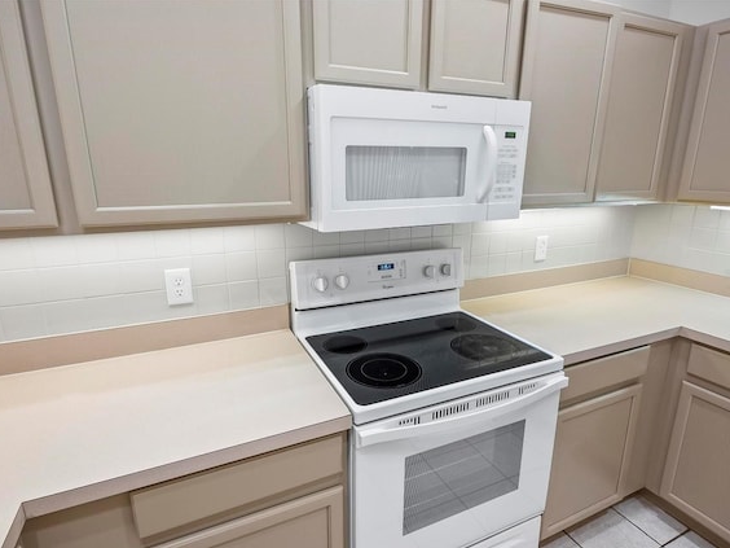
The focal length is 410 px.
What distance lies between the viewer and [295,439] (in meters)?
0.98

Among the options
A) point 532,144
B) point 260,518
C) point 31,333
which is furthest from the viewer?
point 532,144

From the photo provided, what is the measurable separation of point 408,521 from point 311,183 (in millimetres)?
1008

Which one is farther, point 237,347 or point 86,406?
point 237,347

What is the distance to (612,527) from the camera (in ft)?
5.88

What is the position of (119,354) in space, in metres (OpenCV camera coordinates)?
(-0.79, 0.26, 1.31)

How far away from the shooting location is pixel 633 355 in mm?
1531

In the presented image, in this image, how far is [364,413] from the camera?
40.5 inches

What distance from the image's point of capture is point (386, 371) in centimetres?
127

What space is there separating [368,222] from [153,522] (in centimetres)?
88

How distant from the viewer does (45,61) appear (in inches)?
33.8

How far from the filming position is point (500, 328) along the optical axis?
1555 mm

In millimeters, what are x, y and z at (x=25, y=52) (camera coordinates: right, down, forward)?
(-701, -456, 836)

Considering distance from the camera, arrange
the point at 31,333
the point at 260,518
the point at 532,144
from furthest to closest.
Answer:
the point at 532,144, the point at 31,333, the point at 260,518

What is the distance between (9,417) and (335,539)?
896 mm

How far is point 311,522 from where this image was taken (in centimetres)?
109

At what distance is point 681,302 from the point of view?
1.86 metres

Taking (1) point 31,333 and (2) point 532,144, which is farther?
(2) point 532,144

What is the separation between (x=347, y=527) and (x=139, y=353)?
2.77ft

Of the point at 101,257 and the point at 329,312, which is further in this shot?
the point at 329,312

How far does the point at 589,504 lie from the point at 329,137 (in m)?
1.72

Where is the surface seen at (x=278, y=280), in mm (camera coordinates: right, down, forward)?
(-313, 23, 1487)

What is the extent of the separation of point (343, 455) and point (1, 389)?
97 centimetres
